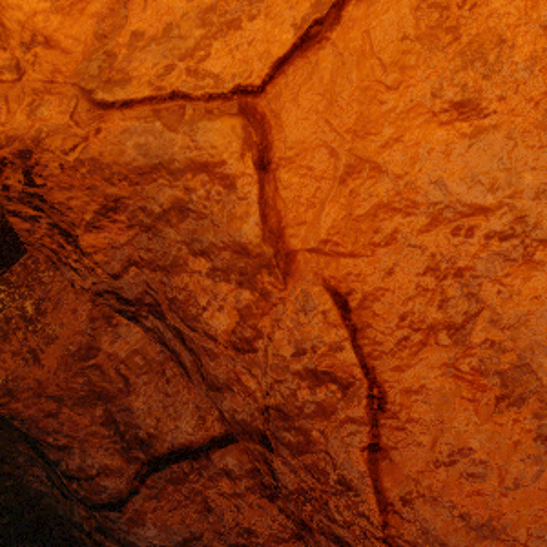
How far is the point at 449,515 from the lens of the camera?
178 centimetres

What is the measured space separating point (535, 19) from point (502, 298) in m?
0.76

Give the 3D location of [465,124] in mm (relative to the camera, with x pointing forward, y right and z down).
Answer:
(1653, 551, -420)

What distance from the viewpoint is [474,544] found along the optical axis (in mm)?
1738

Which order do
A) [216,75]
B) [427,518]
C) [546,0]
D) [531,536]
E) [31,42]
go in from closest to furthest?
[546,0], [531,536], [427,518], [216,75], [31,42]

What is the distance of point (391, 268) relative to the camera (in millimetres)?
1802

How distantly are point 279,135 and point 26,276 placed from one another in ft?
4.86

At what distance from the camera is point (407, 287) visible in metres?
1.79

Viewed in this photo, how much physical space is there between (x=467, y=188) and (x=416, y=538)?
1.12m

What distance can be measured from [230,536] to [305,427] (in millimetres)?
764

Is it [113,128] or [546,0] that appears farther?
[113,128]

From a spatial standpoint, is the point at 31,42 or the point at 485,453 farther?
the point at 31,42

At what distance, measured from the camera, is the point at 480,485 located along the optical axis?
1732mm

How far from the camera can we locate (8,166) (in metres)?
2.11

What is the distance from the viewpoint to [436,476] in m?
1.81

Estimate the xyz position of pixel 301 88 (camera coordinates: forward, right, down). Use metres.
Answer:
(1.83, 0.09, -0.57)

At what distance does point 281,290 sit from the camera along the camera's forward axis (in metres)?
1.97

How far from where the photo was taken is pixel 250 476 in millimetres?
2366

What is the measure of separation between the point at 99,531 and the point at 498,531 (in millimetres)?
2064

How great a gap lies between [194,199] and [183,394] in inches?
36.3

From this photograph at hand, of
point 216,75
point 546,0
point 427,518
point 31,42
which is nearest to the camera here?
point 546,0

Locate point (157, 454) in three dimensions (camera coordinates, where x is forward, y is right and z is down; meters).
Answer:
(2.60, -0.51, 0.81)

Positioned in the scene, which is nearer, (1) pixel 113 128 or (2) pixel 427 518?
(2) pixel 427 518
